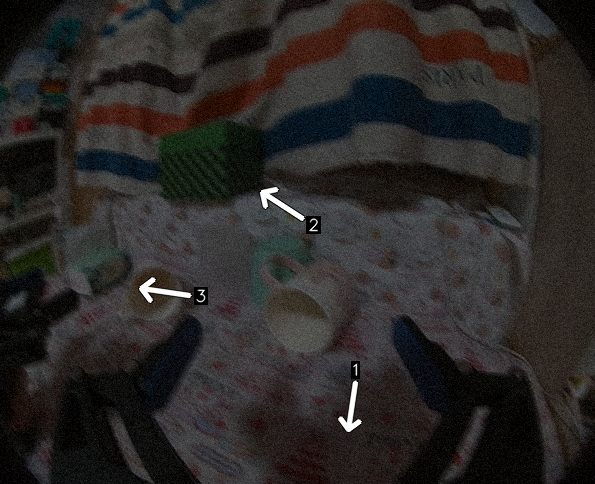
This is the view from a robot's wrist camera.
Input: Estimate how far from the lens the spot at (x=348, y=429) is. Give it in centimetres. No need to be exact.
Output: approximately 15cm
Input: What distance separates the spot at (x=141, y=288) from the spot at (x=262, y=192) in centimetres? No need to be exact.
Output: approximately 29cm
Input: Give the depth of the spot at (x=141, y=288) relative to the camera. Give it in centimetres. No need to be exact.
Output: approximately 25cm
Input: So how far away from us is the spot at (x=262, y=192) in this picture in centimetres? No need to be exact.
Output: approximately 45cm
